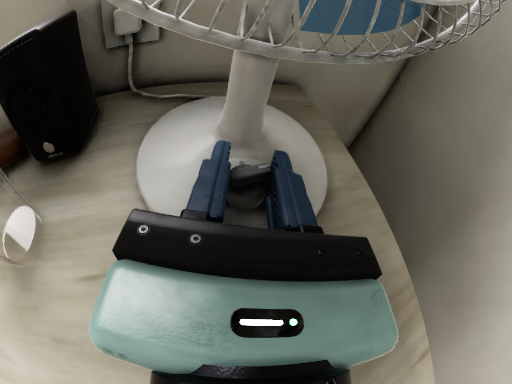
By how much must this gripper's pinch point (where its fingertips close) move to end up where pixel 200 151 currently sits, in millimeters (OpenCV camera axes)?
(-44, -13, 21)

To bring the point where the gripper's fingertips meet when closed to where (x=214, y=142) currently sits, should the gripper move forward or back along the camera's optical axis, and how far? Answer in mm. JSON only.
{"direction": "forward", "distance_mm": 23}

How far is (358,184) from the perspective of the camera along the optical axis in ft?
0.791

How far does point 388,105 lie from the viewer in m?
0.435

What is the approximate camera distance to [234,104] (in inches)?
5.73

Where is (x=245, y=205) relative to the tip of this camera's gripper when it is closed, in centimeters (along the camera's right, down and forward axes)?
(-0.2, 3.2, -0.9)

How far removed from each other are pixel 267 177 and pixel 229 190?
2.8 centimetres

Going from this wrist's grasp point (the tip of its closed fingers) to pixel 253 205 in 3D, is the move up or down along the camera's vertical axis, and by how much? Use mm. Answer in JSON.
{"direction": "down", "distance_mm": 33}

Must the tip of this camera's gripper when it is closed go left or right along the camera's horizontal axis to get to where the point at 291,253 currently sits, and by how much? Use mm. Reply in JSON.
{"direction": "right", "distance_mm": 17}

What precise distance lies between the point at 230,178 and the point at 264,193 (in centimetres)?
2.8

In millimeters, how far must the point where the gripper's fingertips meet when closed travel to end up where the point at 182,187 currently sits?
60

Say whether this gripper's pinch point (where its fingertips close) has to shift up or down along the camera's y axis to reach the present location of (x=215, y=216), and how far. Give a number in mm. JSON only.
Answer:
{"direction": "down", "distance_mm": 33}

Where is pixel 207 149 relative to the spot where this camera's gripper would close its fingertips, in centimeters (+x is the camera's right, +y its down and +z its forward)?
(-3.8, -1.4, 2.1)

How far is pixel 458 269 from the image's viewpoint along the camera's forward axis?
0.277 meters

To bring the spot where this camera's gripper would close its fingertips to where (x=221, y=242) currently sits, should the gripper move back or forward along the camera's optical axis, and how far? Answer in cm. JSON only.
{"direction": "back", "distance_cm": 9.0}

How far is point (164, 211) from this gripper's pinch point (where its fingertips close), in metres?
0.080

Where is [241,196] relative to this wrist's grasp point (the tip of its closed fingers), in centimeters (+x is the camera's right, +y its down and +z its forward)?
(-0.5, 2.6, -1.6)

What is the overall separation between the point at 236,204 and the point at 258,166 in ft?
0.103

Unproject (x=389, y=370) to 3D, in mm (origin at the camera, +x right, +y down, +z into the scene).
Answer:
(139, 186, 118)

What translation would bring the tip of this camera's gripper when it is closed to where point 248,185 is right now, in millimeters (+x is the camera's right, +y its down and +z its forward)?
(0, 18, -11)
